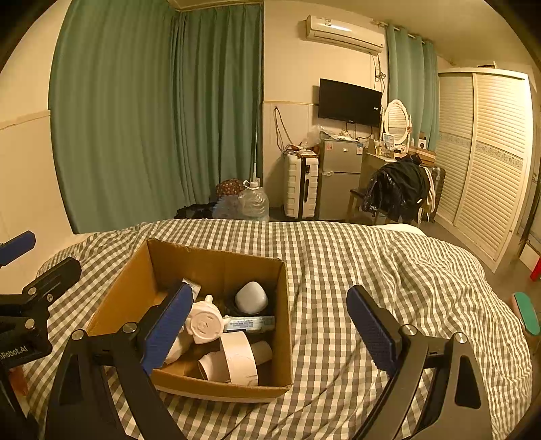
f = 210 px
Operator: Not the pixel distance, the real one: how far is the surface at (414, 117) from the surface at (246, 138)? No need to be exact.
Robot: 2.03 meters
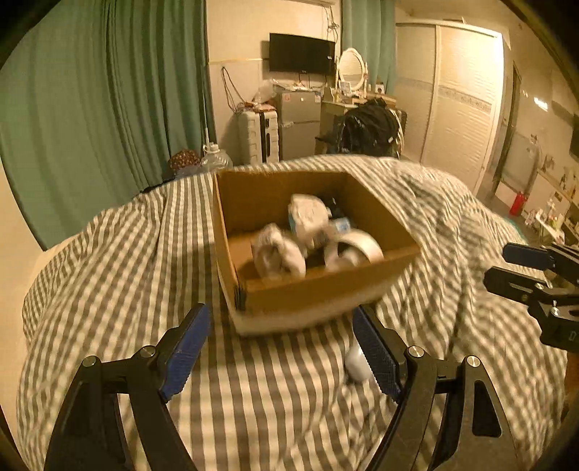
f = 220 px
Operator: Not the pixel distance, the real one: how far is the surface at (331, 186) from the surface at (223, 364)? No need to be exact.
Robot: 0.30 meters
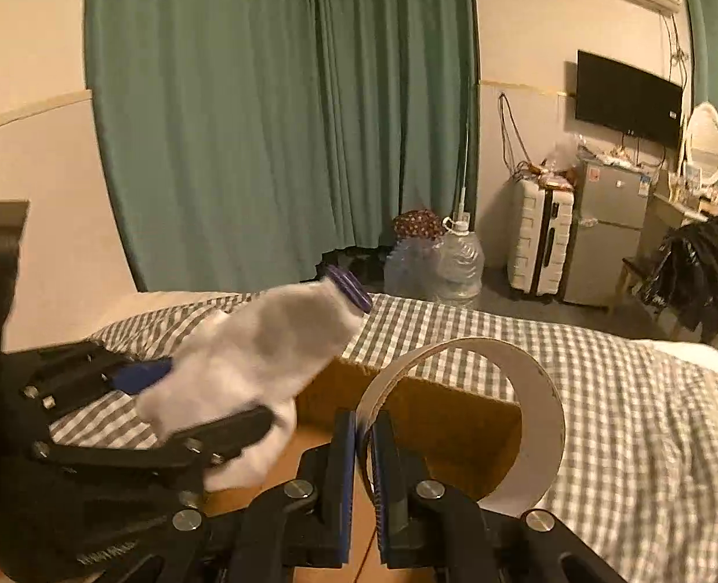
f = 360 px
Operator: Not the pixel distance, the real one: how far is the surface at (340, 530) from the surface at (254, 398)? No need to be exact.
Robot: 0.10 meters
